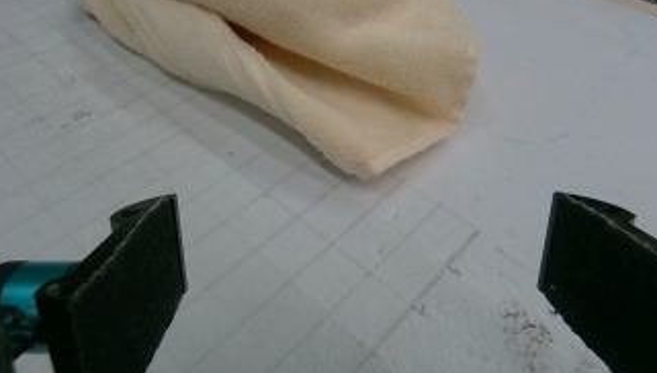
### what depth is the spot at pixel (623, 230) at
~8 centimeters.

### Given 50 centimeters, is the spot at pixel (482, 58) nearer the camera than that? Yes or no?
Yes.

### The spot at pixel (64, 361) or the spot at pixel (561, 29): which one is farther away from the camera?
The spot at pixel (561, 29).

